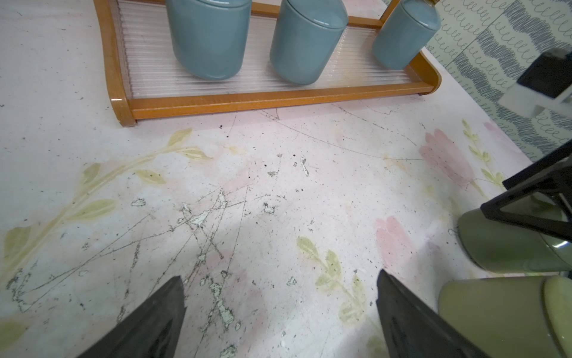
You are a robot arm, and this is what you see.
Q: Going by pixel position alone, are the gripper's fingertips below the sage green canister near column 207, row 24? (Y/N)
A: Y.
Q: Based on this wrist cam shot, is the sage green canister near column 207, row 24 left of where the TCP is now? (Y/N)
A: Y.
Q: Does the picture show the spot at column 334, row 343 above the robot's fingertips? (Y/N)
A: N.
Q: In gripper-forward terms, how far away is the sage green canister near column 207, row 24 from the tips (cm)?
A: Around 14.5 centimetres forward.
